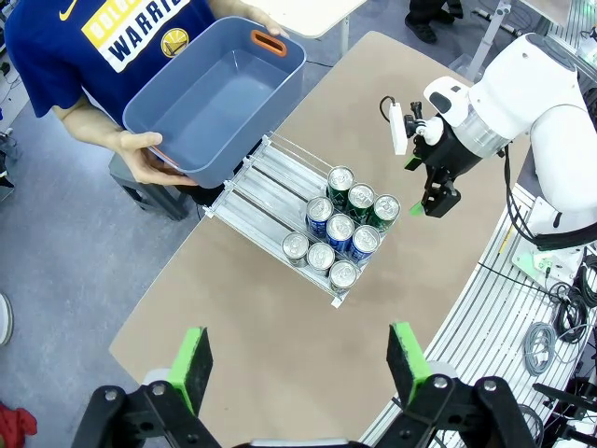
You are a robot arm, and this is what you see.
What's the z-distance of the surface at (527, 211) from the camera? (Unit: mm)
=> Approx. 872 mm
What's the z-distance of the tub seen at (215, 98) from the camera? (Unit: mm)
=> Approx. 575 mm
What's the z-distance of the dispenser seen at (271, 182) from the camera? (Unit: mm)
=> Approx. 794 mm
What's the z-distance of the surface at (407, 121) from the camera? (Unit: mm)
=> Approx. 414 mm
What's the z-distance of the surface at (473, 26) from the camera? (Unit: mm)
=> Approx. 2021 mm
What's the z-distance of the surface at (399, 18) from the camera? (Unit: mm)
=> Approx. 2088 mm
